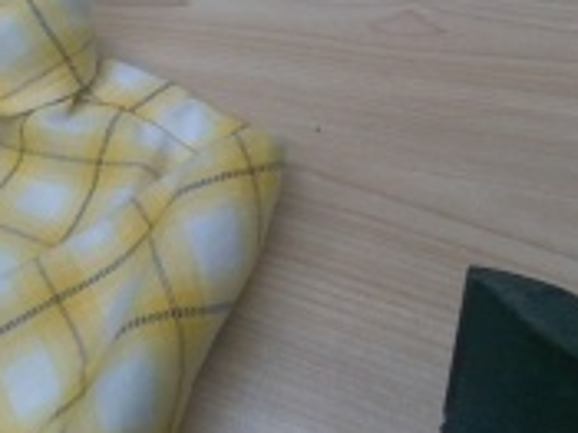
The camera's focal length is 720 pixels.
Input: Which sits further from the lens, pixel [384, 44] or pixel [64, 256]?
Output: Pixel [384, 44] lies farther out.
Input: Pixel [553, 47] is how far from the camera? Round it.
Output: That's 0.22 m.
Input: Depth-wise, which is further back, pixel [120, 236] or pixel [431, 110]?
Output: Pixel [431, 110] sits farther back.
